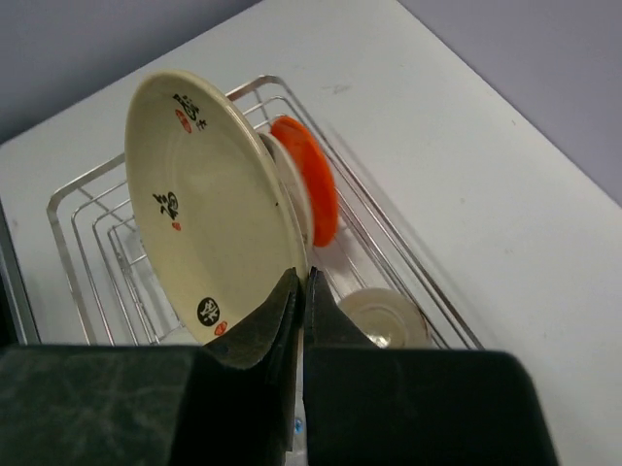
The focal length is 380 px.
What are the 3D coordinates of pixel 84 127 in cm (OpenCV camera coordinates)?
(-37.6, -16.6, 60.7)

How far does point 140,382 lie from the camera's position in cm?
3.2

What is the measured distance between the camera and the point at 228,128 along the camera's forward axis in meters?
0.159

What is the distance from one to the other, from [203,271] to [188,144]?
75 mm

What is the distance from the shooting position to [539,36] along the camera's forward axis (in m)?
0.428

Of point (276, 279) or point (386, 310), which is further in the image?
point (386, 310)

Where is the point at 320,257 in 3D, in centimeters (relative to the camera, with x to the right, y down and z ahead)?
(0.2, 3.3, 48.0)

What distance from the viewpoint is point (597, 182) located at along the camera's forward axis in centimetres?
46.8

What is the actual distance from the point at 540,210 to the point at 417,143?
0.177 metres

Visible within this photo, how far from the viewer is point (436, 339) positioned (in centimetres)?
43.0

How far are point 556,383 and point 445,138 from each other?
322 mm

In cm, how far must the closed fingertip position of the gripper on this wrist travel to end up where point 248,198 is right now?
5.1

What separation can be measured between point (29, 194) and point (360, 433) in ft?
2.307

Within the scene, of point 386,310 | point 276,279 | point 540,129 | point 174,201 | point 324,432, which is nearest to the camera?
point 324,432

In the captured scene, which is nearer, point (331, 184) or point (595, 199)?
point (331, 184)

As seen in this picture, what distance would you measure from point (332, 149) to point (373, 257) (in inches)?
6.41

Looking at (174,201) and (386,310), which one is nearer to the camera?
(174,201)

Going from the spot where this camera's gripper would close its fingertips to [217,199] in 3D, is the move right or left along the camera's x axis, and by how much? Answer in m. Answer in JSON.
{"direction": "left", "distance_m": 0.047}

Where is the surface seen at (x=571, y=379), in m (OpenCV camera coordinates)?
(0.267, 0.156, 0.399)

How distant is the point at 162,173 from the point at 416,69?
472 millimetres

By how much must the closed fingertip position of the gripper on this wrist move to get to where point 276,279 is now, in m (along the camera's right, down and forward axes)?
(-0.014, 0.003, 0.026)

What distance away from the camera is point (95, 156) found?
1.913ft

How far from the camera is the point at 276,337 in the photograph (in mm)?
83

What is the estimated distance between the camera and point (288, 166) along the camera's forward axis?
1.179 feet

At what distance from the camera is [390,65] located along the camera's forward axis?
1.891 ft

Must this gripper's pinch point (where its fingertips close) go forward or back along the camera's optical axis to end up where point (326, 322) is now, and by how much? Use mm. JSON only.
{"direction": "back", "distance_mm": 58}

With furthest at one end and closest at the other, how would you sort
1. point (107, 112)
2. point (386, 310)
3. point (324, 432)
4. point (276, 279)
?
point (107, 112), point (386, 310), point (276, 279), point (324, 432)
